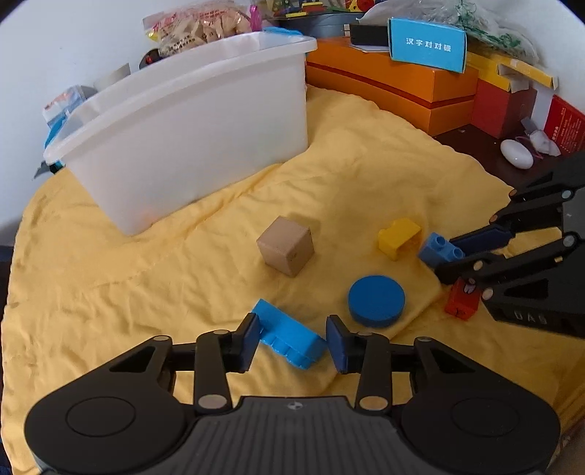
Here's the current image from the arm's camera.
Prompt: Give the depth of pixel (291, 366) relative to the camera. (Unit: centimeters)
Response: The camera is 16.6 centimeters from pixel (291, 366).

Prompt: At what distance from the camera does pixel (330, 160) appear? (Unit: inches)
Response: Approximately 11.0 inches.

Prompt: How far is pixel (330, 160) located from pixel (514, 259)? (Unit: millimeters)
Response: They're about 215 millimeters apart.

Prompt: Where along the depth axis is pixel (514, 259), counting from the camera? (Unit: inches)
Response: It's roughly 4.2 inches from the lens.

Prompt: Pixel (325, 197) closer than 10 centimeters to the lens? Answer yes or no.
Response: no

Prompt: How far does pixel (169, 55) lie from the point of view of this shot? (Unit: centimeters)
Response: 40.7 centimeters.

